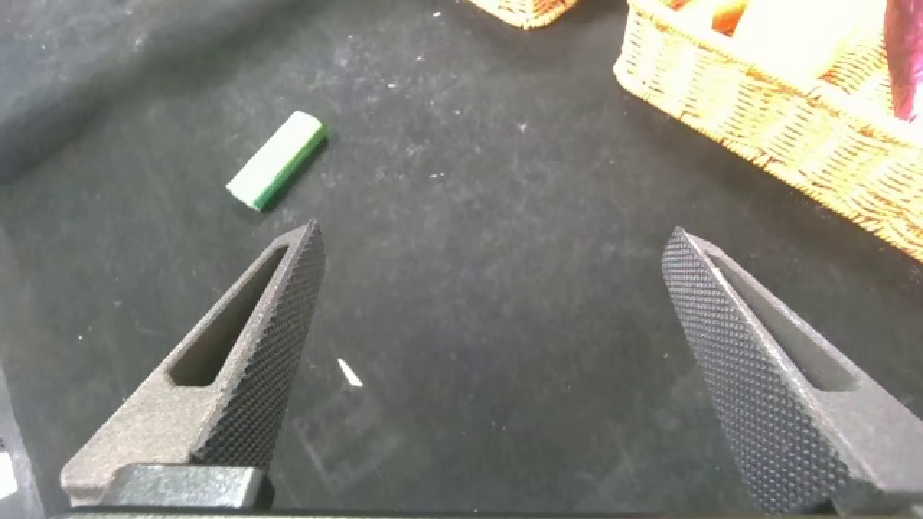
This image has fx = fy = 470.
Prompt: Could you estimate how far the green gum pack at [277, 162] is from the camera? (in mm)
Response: About 344mm

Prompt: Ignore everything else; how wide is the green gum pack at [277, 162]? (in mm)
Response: About 33mm

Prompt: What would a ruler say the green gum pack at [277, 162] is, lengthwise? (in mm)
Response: About 84mm

